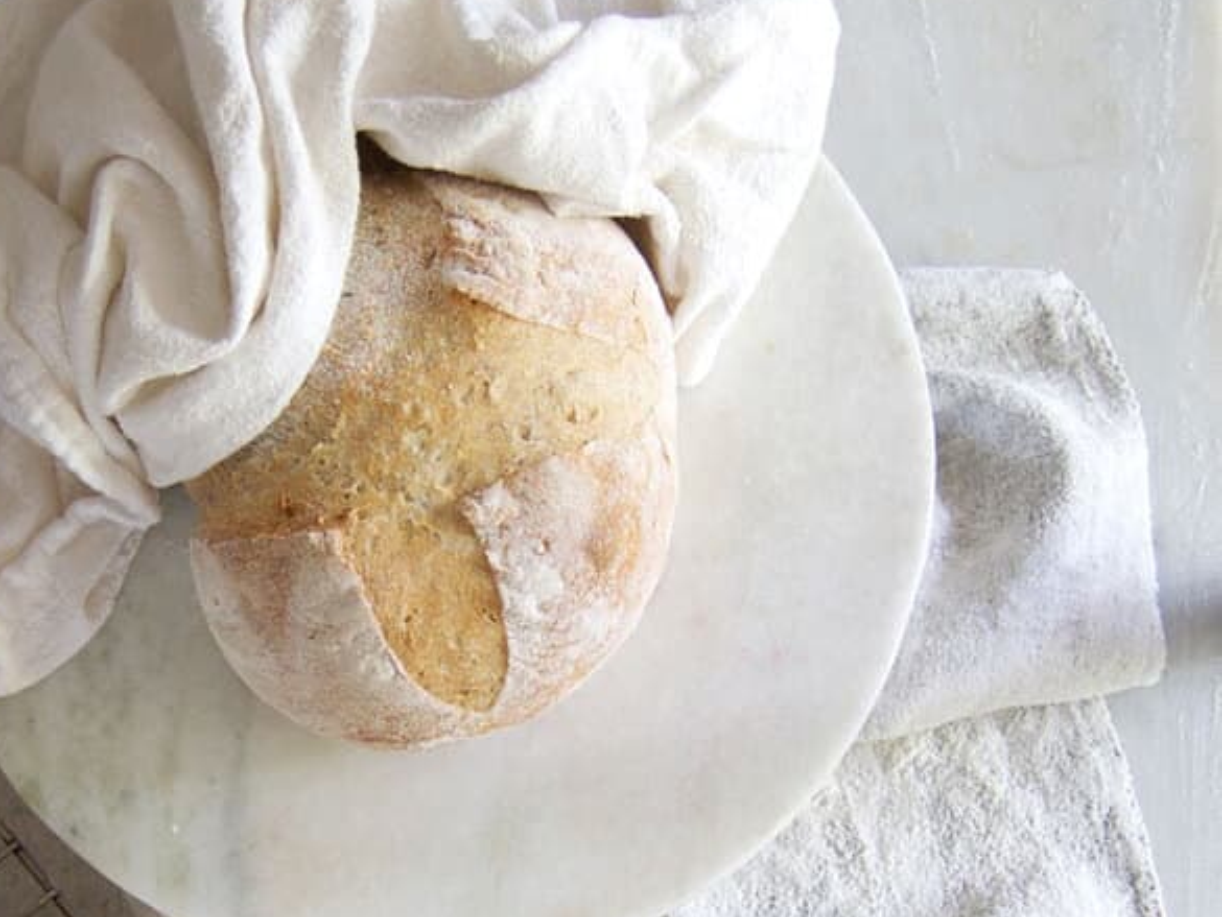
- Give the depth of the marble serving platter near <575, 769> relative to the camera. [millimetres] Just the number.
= 835
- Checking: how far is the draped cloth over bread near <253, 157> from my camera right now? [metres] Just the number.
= 0.743
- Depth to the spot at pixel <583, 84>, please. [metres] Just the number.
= 0.751
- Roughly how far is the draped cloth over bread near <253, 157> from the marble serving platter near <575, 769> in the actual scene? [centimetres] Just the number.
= 21.0
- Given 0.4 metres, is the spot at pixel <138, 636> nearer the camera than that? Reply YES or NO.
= NO
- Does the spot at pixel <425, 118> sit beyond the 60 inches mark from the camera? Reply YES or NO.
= NO
